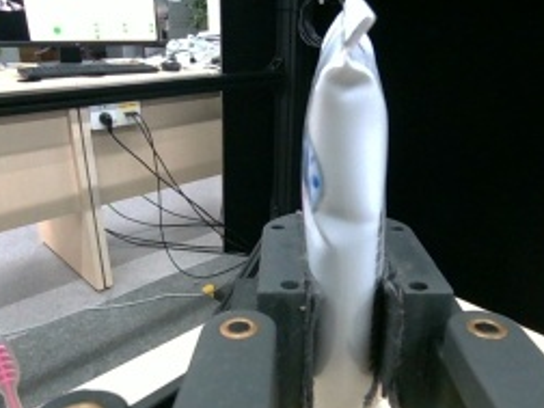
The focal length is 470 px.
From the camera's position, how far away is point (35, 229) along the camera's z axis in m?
2.190

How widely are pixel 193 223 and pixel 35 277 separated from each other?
0.701 metres

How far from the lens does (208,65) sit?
1.776 meters

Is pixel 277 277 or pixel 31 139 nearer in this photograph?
pixel 277 277

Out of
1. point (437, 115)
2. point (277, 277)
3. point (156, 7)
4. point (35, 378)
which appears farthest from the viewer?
point (156, 7)

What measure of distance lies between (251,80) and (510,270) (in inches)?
32.65

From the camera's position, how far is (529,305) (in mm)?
1093

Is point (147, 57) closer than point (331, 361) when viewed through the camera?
No

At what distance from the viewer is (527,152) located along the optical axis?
1.016 meters

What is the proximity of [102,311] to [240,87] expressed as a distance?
0.931 meters

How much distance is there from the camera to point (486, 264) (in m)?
1.146

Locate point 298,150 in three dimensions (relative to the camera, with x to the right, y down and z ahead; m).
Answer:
(0.085, -0.163, 1.438)

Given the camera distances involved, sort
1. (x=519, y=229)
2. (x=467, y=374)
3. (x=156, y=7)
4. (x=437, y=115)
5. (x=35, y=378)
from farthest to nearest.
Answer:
(x=156, y=7), (x=35, y=378), (x=437, y=115), (x=519, y=229), (x=467, y=374)

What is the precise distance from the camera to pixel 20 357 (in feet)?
4.704

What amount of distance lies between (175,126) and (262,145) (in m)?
0.423

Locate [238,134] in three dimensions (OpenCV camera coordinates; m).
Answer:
(-0.100, -0.212, 1.463)

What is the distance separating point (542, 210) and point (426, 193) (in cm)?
28.9

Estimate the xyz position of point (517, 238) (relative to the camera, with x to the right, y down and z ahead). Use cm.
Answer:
(58.1, 8.2, 107.7)

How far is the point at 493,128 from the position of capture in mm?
1058

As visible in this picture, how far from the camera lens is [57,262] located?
195.6 centimetres

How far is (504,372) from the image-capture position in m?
0.060

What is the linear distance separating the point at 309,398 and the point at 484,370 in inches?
1.35
